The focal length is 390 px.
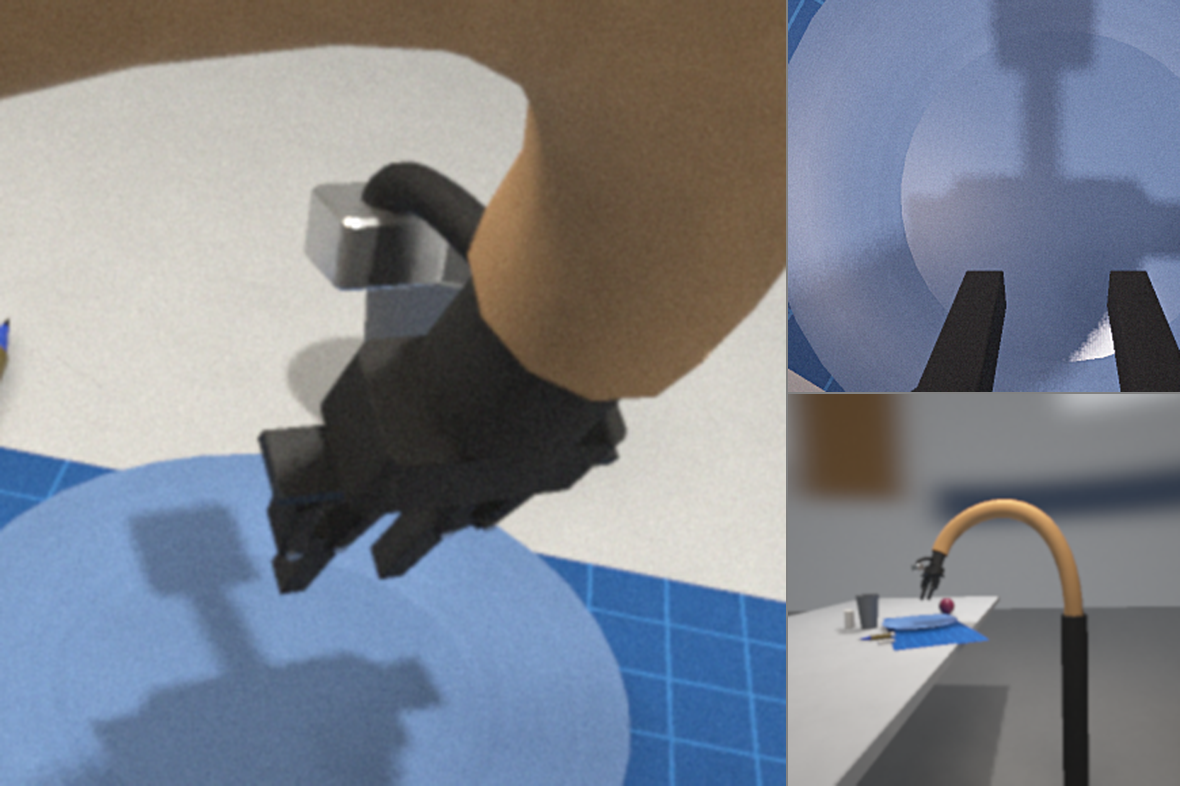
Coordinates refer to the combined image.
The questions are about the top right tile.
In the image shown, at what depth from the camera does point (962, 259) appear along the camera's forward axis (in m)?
0.183

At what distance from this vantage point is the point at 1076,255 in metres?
0.171

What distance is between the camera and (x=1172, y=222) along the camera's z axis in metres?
0.162

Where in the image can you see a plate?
[1069,169]

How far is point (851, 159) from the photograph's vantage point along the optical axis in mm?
190

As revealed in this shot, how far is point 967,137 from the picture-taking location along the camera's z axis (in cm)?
18.6

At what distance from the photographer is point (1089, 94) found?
17.4cm

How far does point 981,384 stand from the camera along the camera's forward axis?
6.7 centimetres

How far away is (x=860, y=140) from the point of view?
0.190 m
